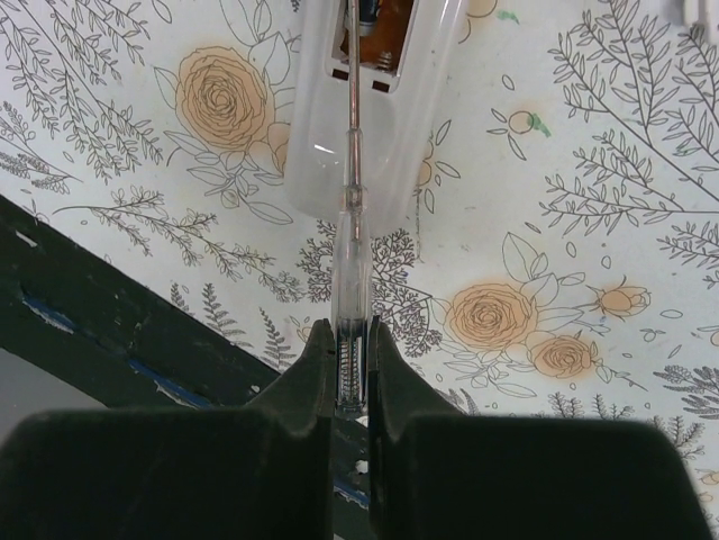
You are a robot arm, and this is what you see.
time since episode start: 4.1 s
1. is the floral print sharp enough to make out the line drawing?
yes, clear enough
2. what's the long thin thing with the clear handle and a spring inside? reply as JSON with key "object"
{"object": "screwdriver with a clear handle"}
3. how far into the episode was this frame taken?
It was taken 4.1 s after the episode started.
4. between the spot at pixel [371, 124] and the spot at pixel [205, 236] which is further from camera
The spot at pixel [205, 236].
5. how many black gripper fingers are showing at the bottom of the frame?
two
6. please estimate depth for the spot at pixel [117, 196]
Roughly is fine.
20 cm.
